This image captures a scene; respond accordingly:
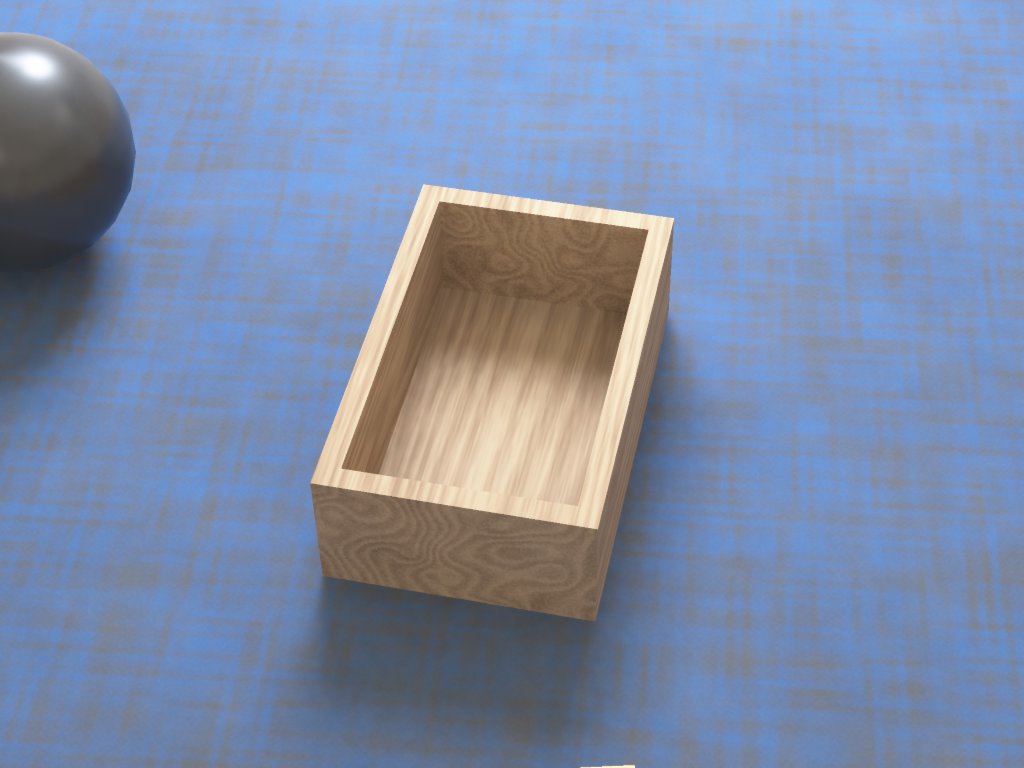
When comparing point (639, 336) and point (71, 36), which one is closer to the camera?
point (639, 336)

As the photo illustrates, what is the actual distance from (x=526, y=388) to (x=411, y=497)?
0.256 ft

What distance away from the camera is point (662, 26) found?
0.657m

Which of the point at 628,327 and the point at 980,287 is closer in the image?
the point at 628,327

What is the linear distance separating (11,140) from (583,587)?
0.637 ft

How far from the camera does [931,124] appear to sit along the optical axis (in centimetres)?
62.1

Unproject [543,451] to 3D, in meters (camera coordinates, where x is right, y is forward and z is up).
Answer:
(0.008, 0.526, -0.018)

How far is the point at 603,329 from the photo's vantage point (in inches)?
21.93

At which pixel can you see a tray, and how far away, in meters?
(497, 403), 0.538 meters

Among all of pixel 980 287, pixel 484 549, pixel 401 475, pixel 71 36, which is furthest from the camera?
pixel 71 36

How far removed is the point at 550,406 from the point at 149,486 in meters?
0.107

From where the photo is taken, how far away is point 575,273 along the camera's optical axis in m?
0.554

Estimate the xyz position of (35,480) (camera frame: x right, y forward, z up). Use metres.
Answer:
(-0.124, 0.526, -0.025)

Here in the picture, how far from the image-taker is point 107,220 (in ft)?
1.842

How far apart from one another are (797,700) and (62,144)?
0.241m

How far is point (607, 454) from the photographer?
0.482 metres

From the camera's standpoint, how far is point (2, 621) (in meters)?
0.494

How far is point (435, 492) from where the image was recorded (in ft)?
1.557
